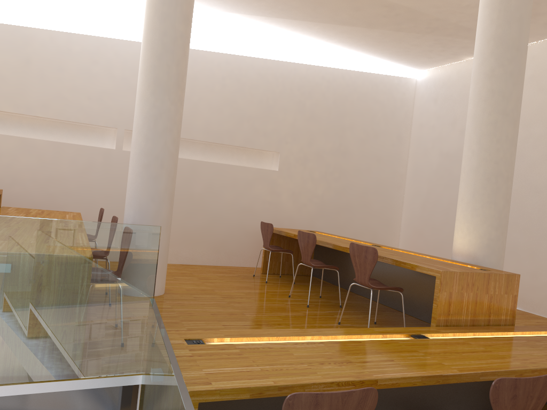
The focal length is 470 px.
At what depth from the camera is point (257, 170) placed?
6.56m

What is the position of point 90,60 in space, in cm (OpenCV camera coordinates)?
(-218, -173, 566)

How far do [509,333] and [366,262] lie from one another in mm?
1089

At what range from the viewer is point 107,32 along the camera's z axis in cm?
582

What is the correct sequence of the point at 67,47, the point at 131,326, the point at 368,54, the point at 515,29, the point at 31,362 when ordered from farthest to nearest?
the point at 368,54 → the point at 67,47 → the point at 515,29 → the point at 131,326 → the point at 31,362

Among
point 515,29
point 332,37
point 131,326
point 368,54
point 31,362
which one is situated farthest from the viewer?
point 368,54

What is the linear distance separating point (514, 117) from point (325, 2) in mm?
2469

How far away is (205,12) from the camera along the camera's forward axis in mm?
5972

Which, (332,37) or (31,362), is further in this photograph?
(332,37)

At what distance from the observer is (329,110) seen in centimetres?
696

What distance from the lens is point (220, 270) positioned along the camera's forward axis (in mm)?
6010

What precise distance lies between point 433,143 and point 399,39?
5.68 ft

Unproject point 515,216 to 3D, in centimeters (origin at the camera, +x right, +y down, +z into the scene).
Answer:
(289, 14, 566)

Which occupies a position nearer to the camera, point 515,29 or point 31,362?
point 31,362

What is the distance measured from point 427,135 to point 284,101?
90.1 inches

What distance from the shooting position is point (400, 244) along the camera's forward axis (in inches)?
297

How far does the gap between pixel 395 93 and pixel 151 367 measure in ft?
20.9

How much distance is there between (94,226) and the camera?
230 cm

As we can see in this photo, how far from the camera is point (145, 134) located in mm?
4144

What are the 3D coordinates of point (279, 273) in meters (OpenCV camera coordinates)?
(0.08, 0.90, 6.21)

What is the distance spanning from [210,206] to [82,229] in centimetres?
405

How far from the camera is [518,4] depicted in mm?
3967

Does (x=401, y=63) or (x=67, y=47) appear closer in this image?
(x=67, y=47)
